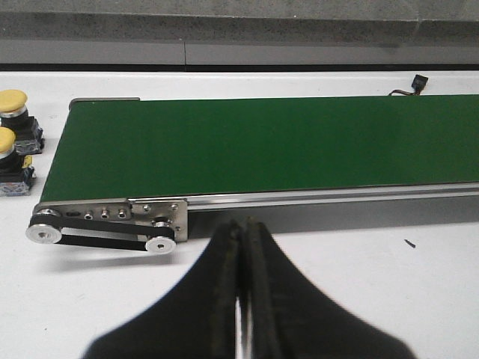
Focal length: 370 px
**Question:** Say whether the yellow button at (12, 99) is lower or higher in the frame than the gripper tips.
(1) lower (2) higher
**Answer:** (2) higher

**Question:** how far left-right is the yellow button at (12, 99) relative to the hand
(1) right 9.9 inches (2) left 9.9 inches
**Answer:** (2) left 9.9 inches

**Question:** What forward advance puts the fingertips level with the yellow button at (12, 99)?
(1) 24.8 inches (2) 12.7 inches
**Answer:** (2) 12.7 inches

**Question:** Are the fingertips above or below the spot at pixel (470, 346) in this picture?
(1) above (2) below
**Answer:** (1) above

